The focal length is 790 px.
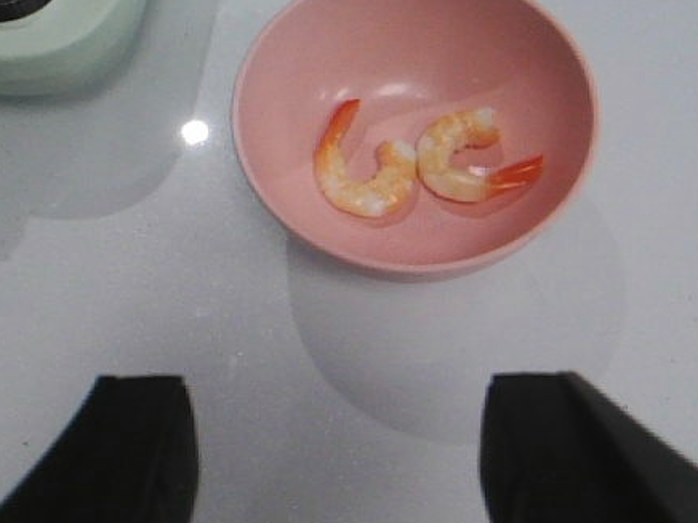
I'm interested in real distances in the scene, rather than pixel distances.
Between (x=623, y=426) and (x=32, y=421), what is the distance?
268 millimetres

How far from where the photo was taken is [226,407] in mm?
309

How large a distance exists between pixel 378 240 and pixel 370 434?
0.253 ft

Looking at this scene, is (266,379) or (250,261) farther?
(250,261)

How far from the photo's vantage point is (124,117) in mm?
360

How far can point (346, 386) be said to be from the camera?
312 mm

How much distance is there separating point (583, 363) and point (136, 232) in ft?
0.630

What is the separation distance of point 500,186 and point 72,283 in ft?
0.597

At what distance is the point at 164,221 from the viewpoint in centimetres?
34.0

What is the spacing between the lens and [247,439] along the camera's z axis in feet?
0.998

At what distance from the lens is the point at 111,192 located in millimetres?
345

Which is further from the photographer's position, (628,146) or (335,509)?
(628,146)

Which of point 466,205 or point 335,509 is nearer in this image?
point 335,509

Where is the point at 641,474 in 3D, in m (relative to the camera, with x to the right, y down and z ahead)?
(0.029, 0.021, 0.081)

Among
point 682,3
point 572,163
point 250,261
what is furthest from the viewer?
point 682,3

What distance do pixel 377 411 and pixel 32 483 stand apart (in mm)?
231

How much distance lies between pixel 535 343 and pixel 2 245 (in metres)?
0.227

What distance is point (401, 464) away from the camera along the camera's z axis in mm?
301

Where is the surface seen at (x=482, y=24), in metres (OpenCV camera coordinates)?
(0.055, -0.098, 0.326)

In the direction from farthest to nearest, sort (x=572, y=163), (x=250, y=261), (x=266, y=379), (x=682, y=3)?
(x=682, y=3) > (x=250, y=261) > (x=266, y=379) > (x=572, y=163)

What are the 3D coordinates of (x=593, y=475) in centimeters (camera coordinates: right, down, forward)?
(2.6, 2.3, 8.8)

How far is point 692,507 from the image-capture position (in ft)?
0.252

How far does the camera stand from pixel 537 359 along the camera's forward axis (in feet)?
1.038
